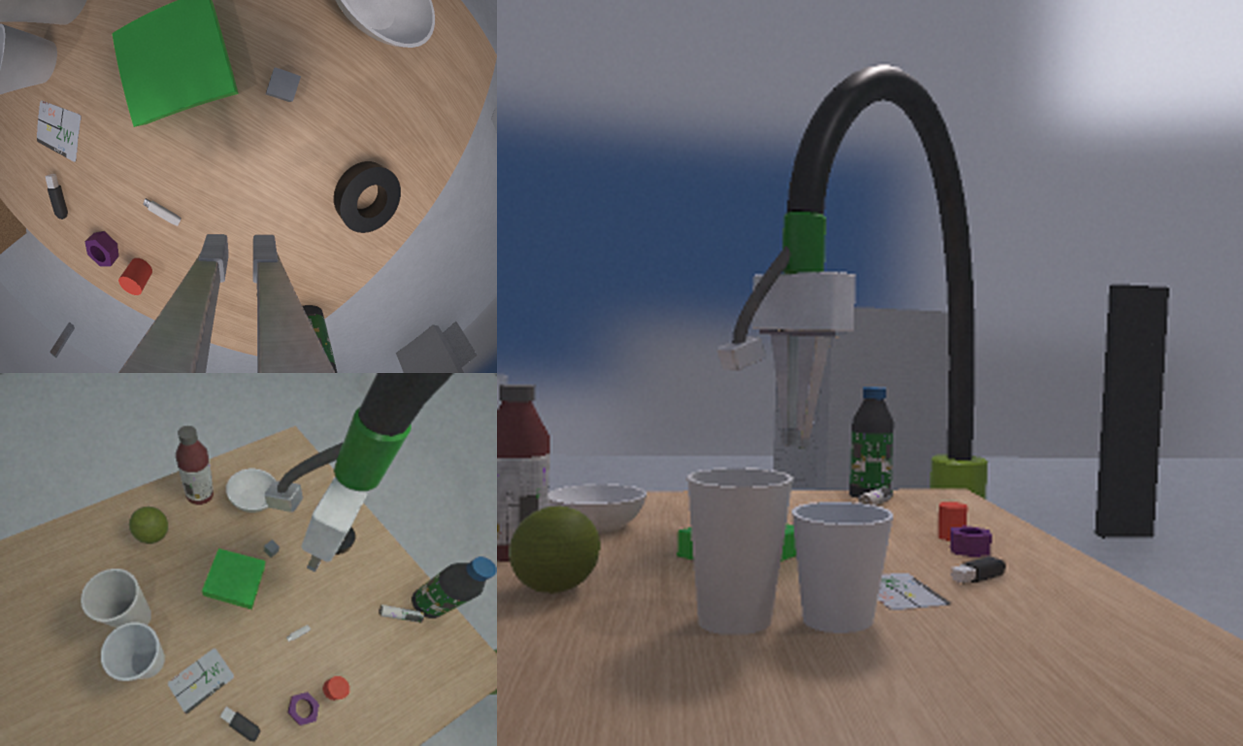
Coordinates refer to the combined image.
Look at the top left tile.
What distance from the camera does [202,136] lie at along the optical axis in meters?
0.17

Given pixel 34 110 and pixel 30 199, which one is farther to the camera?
pixel 30 199

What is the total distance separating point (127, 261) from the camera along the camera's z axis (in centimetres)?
22.8

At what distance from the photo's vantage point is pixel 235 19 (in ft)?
0.44

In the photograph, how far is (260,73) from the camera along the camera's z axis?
5.96 inches

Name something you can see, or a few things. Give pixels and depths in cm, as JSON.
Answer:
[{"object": "cylinder", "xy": [135, 276], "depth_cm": 19.8}, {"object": "plug", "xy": [162, 212], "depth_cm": 19.2}, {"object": "card", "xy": [58, 129], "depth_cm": 16.9}, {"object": "box", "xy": [173, 61], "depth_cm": 12.7}, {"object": "nut", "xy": [105, 246], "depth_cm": 20.0}, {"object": "block", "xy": [283, 85], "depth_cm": 13.7}]

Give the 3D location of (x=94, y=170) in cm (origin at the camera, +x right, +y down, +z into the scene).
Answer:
(-16.3, -1.7, 18.6)

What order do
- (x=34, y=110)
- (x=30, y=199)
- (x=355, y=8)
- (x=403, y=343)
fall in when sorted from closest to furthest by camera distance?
(x=355, y=8), (x=34, y=110), (x=30, y=199), (x=403, y=343)

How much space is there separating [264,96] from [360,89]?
3.26 inches

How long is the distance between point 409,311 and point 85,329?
3.32m

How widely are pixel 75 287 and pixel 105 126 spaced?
75.58 inches

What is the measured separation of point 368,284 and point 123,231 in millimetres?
1336

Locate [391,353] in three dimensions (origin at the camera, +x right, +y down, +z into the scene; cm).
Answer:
(166.7, 195.0, 154.4)

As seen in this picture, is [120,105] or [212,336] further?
[212,336]

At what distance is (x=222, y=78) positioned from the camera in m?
0.13

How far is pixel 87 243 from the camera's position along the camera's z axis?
7.76 inches

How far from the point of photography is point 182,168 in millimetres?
182

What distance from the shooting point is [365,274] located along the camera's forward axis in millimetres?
221
